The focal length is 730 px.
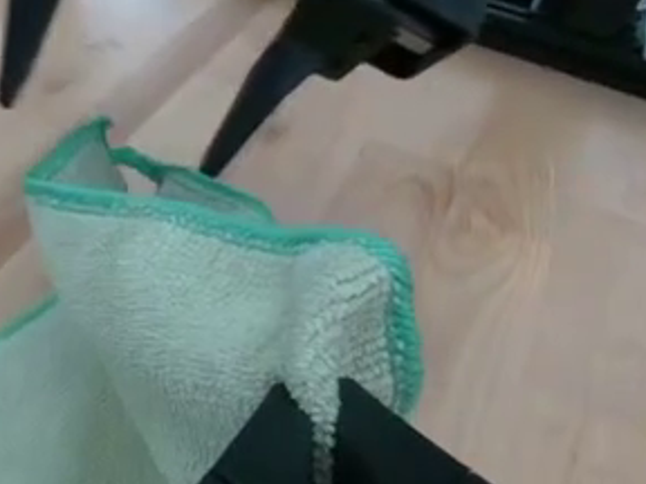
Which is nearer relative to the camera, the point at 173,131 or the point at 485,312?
the point at 485,312

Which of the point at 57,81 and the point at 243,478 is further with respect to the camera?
the point at 57,81

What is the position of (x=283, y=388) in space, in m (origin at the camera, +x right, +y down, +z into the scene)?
(-0.006, 0.021, 0.101)

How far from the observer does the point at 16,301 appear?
0.242 m

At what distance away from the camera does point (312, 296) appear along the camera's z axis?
0.379 ft

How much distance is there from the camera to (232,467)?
0.074 m

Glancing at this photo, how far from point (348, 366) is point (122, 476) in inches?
4.88

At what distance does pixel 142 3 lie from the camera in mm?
410

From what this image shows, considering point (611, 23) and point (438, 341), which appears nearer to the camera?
point (438, 341)

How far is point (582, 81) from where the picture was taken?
1.434 ft

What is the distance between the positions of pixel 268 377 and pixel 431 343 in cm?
15.8

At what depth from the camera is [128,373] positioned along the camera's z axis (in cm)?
13.9

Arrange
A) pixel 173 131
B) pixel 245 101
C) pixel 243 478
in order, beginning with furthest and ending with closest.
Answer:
pixel 173 131 > pixel 245 101 > pixel 243 478

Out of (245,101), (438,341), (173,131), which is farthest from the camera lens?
(173,131)

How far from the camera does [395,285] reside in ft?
0.378

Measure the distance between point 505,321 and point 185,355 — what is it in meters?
0.181

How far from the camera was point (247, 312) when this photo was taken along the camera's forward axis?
0.127m

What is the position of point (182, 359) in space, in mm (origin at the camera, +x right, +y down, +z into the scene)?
(-26, 22, 131)

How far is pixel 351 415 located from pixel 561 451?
17.8 centimetres

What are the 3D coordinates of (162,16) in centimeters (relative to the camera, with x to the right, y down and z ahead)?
(-9.0, -12.5, 40.4)

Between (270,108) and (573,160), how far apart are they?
7.87 inches

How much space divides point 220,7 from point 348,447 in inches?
15.01

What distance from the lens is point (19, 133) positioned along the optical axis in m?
0.308
